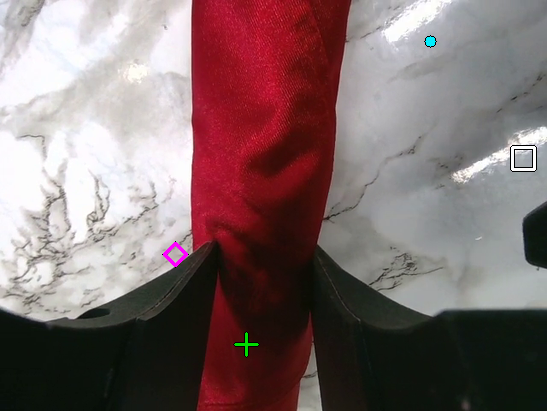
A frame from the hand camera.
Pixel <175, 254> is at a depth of 170 mm.
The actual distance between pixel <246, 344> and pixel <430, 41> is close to 137 mm.
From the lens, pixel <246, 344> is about 141 mm away.
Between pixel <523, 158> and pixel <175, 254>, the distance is 157 mm.
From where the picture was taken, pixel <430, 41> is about 120 mm away.
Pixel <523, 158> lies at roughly 123 mm from the camera.
